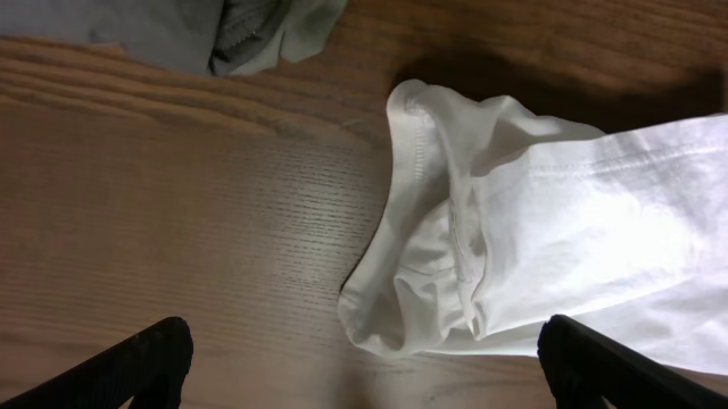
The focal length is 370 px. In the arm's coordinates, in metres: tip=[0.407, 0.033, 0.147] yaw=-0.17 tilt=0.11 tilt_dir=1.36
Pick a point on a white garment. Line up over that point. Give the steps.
White garment: pixel (607, 217)
Going straight down, the gripper lands at: (365, 174)
Error right in the image ~ 0.143 m
Error up in the image ~ -0.014 m
Image right, in the arm's axes = (cos(yaw), sin(yaw)) = (cos(-0.17), sin(-0.17)) = (0.986, -0.169)
Image up, in the arm's axes = (-sin(yaw), cos(yaw)) = (0.169, 0.986)
Move = error right * image right + error up * image up = 0.143 * (0.986, -0.169) + (-0.014) * (0.169, 0.986) = (0.139, -0.038) m
New position = tip + move = (0.407, 0.033) + (0.139, -0.038) = (0.546, -0.005) m
Distance to move = sqrt(0.139**2 + (-0.038)**2) = 0.144 m
Lined up before moving (within 0.02 m)? 0.144 >= 0.02, so no
